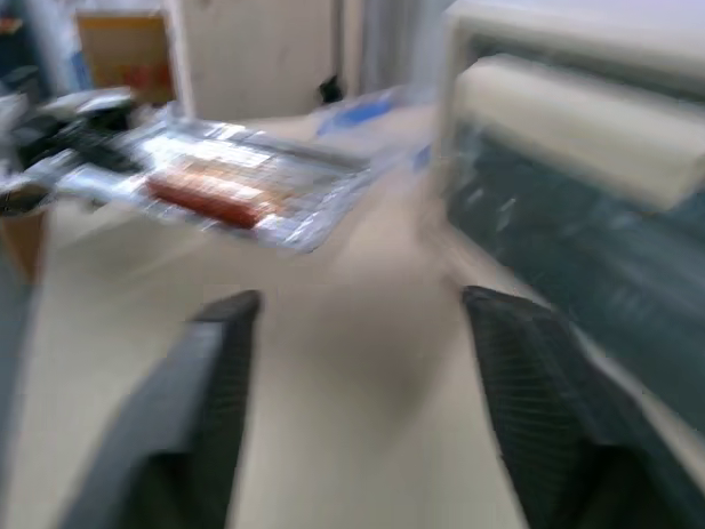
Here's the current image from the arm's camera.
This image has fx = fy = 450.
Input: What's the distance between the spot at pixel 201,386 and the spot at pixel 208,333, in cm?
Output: 1.2 centimetres
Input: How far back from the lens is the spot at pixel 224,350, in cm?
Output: 7.2 centimetres
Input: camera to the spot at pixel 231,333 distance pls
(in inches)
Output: 3.0 inches
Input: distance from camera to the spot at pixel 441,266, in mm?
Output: 394 millimetres
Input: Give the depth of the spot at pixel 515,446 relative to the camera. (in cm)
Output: 7.5 centimetres
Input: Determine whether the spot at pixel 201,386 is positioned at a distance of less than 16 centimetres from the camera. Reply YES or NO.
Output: YES
